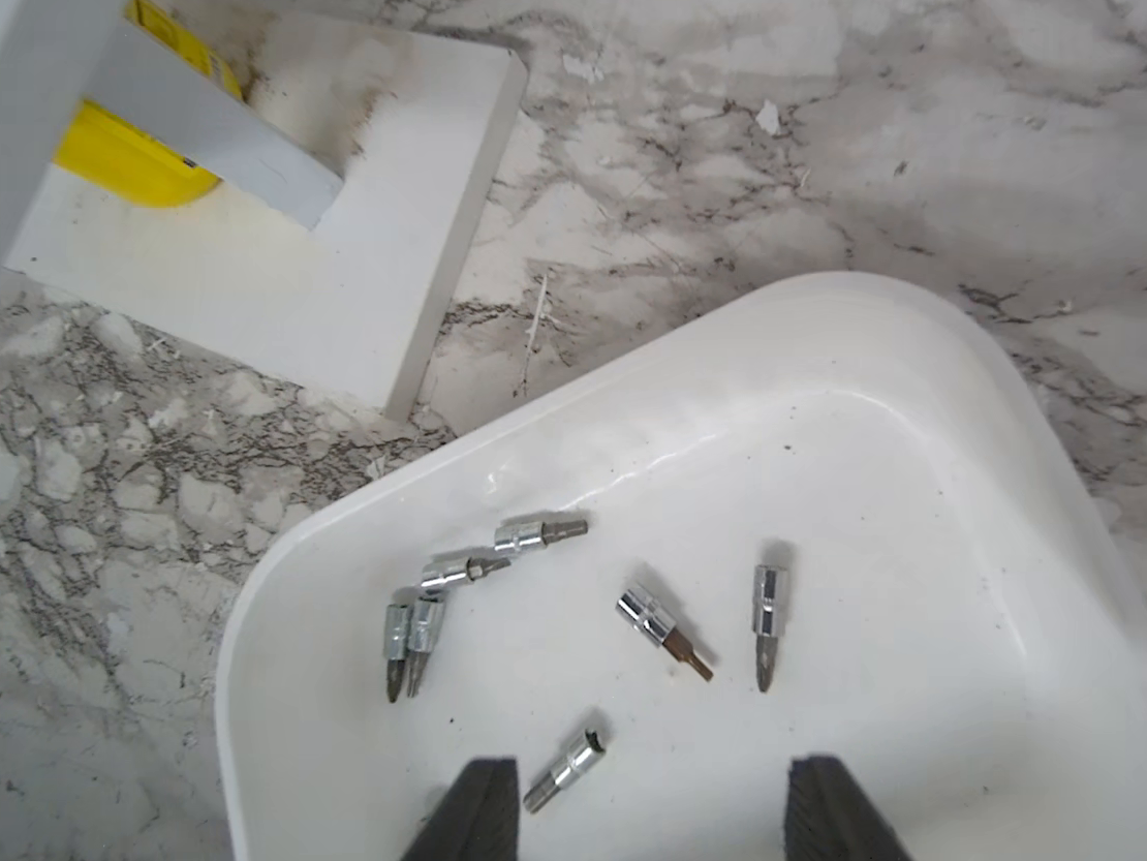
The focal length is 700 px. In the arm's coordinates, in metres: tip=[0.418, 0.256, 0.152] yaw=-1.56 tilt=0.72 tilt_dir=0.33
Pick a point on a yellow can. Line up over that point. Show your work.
Yellow can: pixel (130, 160)
Where the gripper would land: (749, 670)
Offset right in the picture ≈ -0.232 m
Offset up in the picture ≈ 0.175 m
Picture right, in the arm's axes = (cos(yaw), sin(yaw)) = (cos(-1.56), sin(-1.56)) = (0.011, -1.000)
Picture up, in the arm's axes = (-sin(yaw), cos(yaw)) = (1.000, 0.011)
Move = offset right × picture right + offset up × picture up = -0.232 × (0.011, -1.000) + 0.175 × (1.000, 0.011) = (0.172, 0.234) m
New position = tip + move = (0.418, 0.256) + (0.172, 0.234) = (0.590, 0.490) m
Length of the move = √(0.172² + 0.234²) = 0.290 m
Lined up to begin with (within 0.02 m)? 0.290 ≥ 0.02, so no
